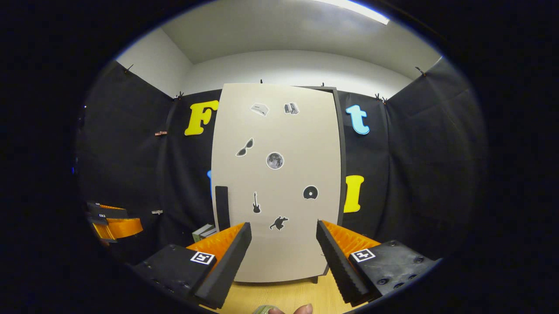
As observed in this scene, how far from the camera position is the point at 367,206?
835mm

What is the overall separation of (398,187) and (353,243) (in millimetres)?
1023

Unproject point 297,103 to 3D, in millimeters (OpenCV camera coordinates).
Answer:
(46, -178, 356)

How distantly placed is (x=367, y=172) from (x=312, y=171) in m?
0.726

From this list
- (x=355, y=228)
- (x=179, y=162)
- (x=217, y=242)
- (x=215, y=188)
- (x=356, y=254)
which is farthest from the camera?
(x=355, y=228)

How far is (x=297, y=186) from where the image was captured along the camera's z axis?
0.336 metres

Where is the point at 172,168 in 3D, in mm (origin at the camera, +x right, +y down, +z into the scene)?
(-602, 49, 616)

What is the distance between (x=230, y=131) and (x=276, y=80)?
2.537ft

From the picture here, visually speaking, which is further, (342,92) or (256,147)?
(342,92)

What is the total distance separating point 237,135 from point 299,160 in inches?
6.57

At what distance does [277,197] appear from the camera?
1.072ft

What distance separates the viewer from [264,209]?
0.319 m

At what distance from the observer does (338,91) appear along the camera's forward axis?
88.2cm

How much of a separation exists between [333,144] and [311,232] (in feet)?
0.922

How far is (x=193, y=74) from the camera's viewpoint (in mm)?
667

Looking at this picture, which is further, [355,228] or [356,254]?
[355,228]

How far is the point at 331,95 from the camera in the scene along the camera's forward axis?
0.376 m

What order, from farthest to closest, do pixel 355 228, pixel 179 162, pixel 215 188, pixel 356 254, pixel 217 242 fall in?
pixel 355 228 > pixel 179 162 > pixel 215 188 > pixel 217 242 > pixel 356 254

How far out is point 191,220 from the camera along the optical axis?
637 mm

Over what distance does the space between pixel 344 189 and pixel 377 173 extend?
72.2cm

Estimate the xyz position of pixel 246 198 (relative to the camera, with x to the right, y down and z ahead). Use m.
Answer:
(-0.080, 0.103, 0.314)

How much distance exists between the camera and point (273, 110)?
0.342m
